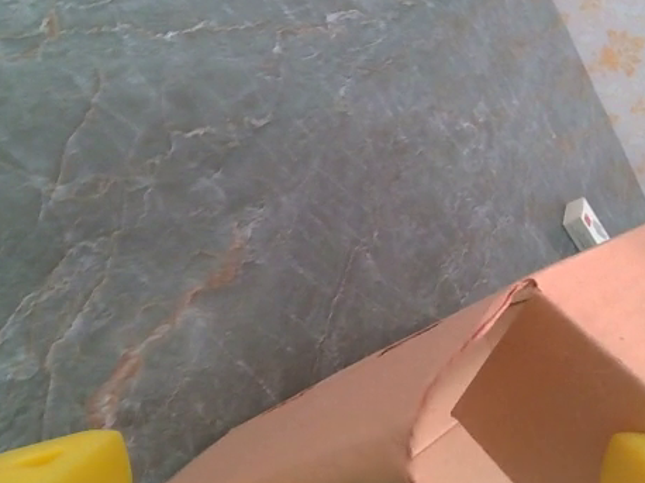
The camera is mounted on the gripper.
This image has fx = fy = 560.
1. Distance between the point at (162, 66) and the point at (120, 203) please
(A) 5.7 cm
(B) 9.5 cm
(C) 3.4 cm
(D) 16.0 cm
A
2. Which object, the point at (537, 121) or the point at (454, 155), has more distance to the camera?
(A) the point at (454, 155)
(B) the point at (537, 121)
B
3. Depth estimate for the point at (79, 252), please.
(A) 10.4 cm
(B) 7.2 cm
(C) 22.0 cm
(D) 15.1 cm
D
4. Would you say the point at (162, 66) is behind the point at (587, 414), depth-wise, from the camera's view?
(A) No
(B) Yes
B
5. How far back from the lens is the point at (247, 342)?
(A) 41.0 cm
(B) 26.9 cm
(C) 17.7 cm
C
6. What's the distance to the point at (120, 203) from the camera position?
(A) 35.7 cm
(B) 7.6 cm
(C) 16.5 cm
(D) 3.5 cm
C
